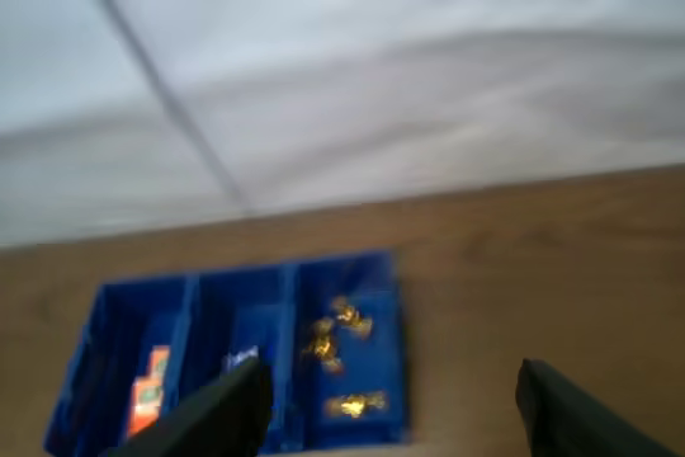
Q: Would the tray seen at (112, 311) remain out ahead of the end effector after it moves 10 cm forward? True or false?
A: True.
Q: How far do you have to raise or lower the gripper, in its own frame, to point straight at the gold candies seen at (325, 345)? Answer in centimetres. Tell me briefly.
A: You'd move 22.7 cm down.
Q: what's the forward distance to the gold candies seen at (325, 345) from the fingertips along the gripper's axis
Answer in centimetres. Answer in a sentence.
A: In the pointing direction, the distance still to close between the jaws and the gold candies seen at (325, 345) is 24.1 cm.
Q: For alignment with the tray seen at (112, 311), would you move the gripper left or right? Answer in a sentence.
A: The tray seen at (112, 311) is positioned to the gripper's left.
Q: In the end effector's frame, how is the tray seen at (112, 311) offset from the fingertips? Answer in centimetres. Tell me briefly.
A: It's 28.4 cm left, 18.3 cm down and 23.7 cm forward.
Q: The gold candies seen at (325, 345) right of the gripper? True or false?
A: False.
